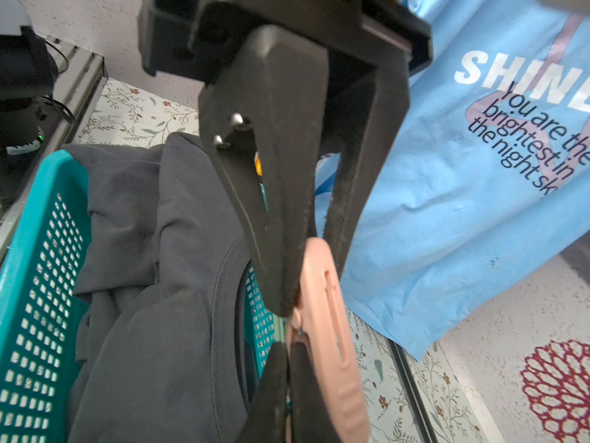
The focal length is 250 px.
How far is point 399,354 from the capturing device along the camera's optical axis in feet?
1.541

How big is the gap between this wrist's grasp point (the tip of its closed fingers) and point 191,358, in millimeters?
130

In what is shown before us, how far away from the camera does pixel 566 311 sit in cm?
43.7

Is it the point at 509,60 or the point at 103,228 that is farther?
the point at 509,60

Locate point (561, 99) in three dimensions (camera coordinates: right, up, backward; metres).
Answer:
(0.289, 0.123, -0.274)

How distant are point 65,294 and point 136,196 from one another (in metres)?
0.111

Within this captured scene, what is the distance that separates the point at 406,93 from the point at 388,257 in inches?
13.94

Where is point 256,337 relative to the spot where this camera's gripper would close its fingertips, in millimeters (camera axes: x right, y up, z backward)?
(-49, -93, -232)

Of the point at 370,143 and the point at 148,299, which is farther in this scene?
the point at 148,299

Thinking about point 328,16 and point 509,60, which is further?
point 509,60

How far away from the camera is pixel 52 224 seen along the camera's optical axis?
0.222m

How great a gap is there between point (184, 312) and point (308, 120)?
0.621 feet

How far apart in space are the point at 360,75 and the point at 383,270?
38.4cm

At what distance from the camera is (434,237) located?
37.4 centimetres

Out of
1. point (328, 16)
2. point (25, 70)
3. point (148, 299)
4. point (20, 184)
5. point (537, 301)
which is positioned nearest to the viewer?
point (328, 16)

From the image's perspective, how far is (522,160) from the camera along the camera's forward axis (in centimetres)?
30.4

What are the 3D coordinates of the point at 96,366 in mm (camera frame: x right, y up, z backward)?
(-149, -101, -183)

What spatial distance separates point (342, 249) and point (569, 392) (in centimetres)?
60.7

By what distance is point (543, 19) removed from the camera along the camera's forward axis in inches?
9.81

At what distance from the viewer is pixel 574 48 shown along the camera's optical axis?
25.2cm

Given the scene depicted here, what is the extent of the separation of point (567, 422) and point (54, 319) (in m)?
0.729

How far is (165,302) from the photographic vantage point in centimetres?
20.3

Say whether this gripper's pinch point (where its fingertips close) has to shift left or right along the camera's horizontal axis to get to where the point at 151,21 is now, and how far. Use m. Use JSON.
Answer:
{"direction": "left", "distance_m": 0.039}

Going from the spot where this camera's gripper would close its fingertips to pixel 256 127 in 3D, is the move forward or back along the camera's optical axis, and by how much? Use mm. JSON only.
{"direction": "back", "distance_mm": 28}

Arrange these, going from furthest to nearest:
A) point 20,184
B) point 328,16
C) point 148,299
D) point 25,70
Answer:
point 20,184 > point 25,70 > point 148,299 > point 328,16

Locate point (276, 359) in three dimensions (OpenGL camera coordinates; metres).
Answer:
(-0.005, -0.036, -0.070)

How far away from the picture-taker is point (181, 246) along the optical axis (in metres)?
0.234
